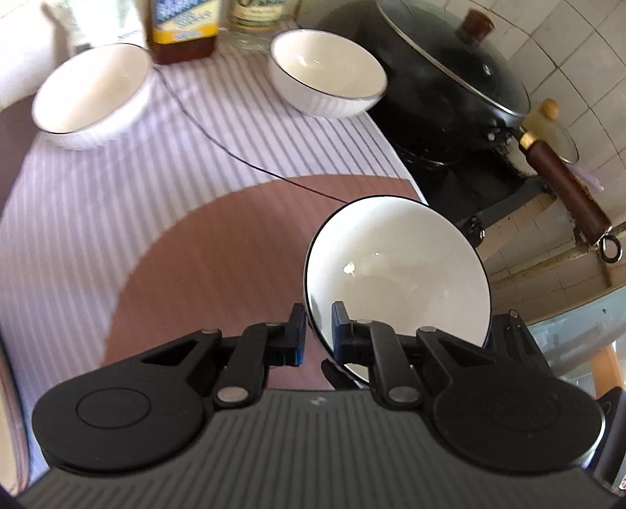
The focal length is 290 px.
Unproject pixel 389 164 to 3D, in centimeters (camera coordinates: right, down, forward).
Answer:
(7.9, -8.2, 29.5)

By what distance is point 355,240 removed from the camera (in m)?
0.180

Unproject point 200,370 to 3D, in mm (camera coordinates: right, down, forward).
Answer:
(-32, 36, 73)

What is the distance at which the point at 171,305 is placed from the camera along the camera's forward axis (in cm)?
18.9

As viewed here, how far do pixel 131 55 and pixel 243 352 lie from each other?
278 millimetres

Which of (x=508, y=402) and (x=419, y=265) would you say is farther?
(x=419, y=265)

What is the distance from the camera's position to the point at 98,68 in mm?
185

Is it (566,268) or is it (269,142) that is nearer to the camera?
(269,142)

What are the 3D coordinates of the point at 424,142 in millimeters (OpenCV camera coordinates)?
(136, -124, 334)

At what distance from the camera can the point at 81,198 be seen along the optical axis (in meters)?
0.190

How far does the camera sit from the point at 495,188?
0.439 metres

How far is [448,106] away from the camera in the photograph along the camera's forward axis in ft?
0.875

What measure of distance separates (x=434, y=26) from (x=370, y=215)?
0.290 meters

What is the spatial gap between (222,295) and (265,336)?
0.410 feet

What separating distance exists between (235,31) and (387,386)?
1.228 ft

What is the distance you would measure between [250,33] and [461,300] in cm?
35.0

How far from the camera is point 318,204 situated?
0.253 metres

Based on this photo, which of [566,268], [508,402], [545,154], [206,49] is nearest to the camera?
[508,402]

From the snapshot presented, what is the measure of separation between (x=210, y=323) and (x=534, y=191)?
0.712 metres

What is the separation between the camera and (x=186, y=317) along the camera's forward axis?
0.624 ft

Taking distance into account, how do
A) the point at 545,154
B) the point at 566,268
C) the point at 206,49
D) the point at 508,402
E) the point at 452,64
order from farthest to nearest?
the point at 566,268, the point at 206,49, the point at 452,64, the point at 545,154, the point at 508,402

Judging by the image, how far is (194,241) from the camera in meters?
0.211

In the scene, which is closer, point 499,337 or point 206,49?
point 499,337
